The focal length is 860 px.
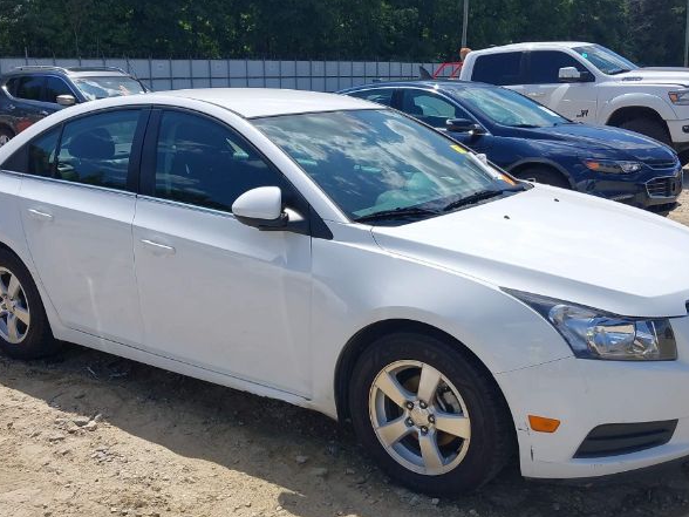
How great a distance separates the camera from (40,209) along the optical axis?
4923mm

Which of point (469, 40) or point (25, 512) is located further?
point (469, 40)

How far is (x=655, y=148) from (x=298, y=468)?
6318 mm

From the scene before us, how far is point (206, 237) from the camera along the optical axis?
4181 millimetres

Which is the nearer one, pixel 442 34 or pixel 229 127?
pixel 229 127

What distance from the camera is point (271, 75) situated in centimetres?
4446

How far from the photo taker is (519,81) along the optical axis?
1344 cm

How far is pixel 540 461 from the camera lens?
3.33m

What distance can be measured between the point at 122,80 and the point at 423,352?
1233 centimetres

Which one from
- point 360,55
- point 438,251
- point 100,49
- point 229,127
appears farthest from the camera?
point 360,55

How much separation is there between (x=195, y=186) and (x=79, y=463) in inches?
57.6

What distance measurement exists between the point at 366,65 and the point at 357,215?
47841 mm

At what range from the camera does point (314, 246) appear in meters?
3.85

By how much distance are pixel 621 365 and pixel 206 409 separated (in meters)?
2.36

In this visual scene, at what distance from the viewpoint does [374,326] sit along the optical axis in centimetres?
365

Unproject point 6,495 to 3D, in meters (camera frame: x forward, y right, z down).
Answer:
(3.81, -1.50, 1.05)

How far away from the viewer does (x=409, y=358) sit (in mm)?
3517

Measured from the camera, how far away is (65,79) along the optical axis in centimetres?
1408

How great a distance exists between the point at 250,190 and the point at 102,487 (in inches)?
59.3

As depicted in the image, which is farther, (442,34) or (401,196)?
(442,34)

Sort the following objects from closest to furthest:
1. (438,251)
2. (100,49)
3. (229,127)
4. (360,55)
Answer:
(438,251) → (229,127) → (100,49) → (360,55)

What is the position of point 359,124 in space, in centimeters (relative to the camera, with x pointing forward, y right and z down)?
(467, 8, -72)

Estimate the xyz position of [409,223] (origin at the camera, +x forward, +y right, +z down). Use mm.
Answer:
(3893, 296, -159)
